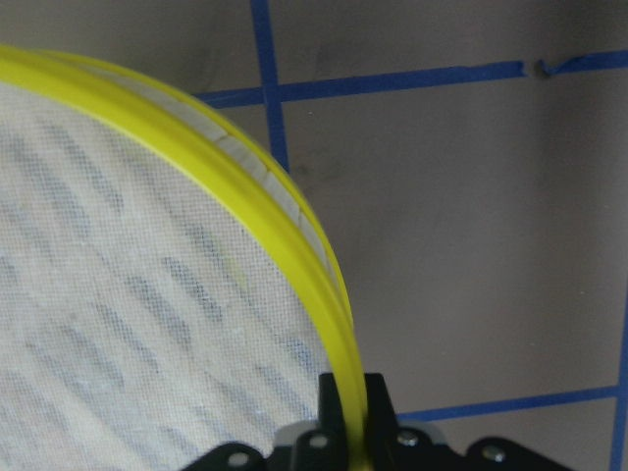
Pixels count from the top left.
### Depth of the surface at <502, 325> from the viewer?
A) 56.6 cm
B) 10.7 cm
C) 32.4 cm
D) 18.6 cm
C

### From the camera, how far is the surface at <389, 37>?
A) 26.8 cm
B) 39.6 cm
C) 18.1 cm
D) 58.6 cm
A

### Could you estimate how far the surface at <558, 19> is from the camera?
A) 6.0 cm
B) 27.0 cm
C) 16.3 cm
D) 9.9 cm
B

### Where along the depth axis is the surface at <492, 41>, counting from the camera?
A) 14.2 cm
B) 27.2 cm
B

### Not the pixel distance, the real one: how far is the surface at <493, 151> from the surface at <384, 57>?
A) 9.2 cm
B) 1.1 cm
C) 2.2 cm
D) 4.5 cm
A

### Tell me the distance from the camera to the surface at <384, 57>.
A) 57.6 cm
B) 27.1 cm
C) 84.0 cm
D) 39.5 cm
B

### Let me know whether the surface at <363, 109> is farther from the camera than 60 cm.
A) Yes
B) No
B

